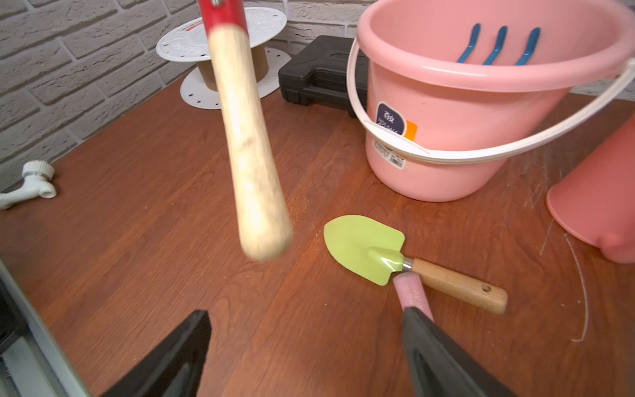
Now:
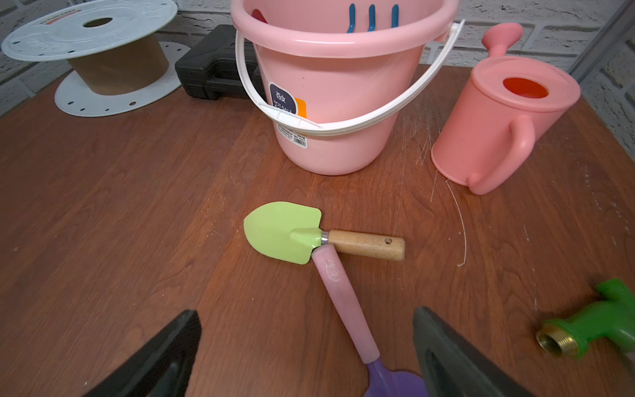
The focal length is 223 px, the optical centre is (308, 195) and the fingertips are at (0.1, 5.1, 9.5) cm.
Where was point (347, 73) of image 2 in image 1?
[473, 104]
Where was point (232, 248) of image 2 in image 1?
[310, 250]
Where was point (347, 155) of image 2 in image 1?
[444, 184]
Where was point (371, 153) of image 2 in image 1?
[472, 186]
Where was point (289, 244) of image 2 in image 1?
[367, 260]
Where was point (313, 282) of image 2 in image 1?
[388, 306]
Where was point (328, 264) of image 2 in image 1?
[413, 294]
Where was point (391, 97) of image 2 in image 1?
[518, 135]
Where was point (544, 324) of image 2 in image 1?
out of view
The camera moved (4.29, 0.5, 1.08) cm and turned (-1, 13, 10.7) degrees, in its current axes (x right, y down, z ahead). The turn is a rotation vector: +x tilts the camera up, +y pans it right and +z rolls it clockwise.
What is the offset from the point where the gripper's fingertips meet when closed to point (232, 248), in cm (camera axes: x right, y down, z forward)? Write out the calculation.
In image 1: (310, 250)
Lens distortion: small
With the camera's turn undone = (310, 250) rotated by (1, -13, -10.7) degrees = (269, 250)
Disparity in x = 269 - 232 = 37 px
Pixels from centre = 269 - 308 = -39 px
Depth = (focal length × move right - pixels from centre × move ahead) / disparity = (223 × 4.29 - (-39) × 1.08) / 37 = (956.67 - (-42.12)) / 37 = 998.79 / 37 = 27.0 cm
Right of the camera ≈ -9.2 cm
Down from the camera ≈ 5.9 cm
From the fingertips = (right, down, depth) - fingertips = (-9.2, 5.9, 27.0) - (0.1, 5.1, 9.5) = (-9.3, 0.8, 17.5) cm
Between the fingers? no
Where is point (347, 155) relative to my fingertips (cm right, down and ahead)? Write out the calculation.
In image 1: (444, 184)
Lens distortion: small
With the camera's turn undone = (444, 184) rotated by (1, -13, -10.7) degrees = (378, 163)
Disparity in x = 378 - 347 = 31 px
Pixels from centre = 378 - 308 = 70 px
Depth = (focal length × move right - pixels from centre × move ahead) / disparity = (223 × 4.29 - 70 × 1.08) / 31 = (956.67 - 75.6) / 31 = 881.07 / 31 = 28.4 cm
Right of the camera ≈ 5.0 cm
Down from the camera ≈ -4.8 cm
From the fingertips = (right, down, depth) - fingertips = (5.0, -4.8, 28.4) - (0.1, 5.1, 9.5) = (4.9, -9.9, 18.9) cm
Between the fingers? no
